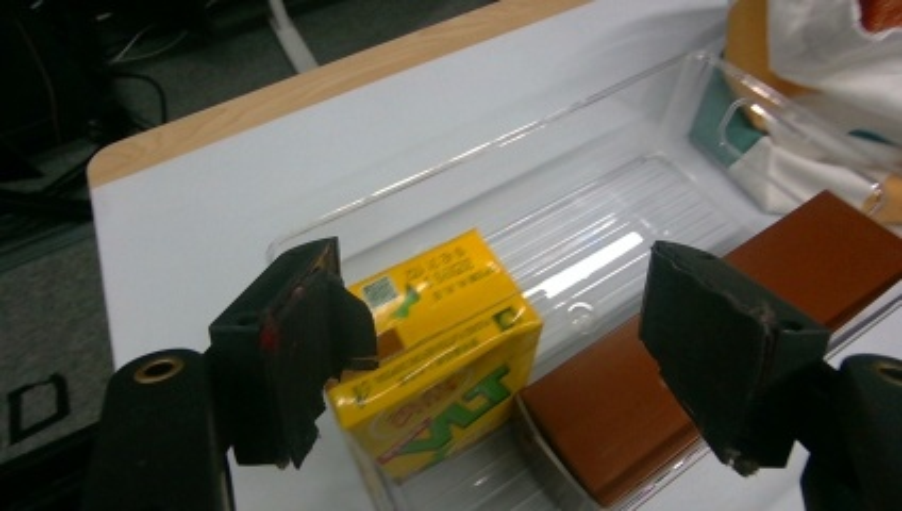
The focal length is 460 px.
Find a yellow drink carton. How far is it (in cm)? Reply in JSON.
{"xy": [418, 407], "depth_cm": 13.5}
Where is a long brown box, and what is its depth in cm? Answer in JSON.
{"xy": [611, 420], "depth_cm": 16.7}
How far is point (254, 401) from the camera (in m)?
0.07
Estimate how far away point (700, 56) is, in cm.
25.7
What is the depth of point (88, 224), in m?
1.16
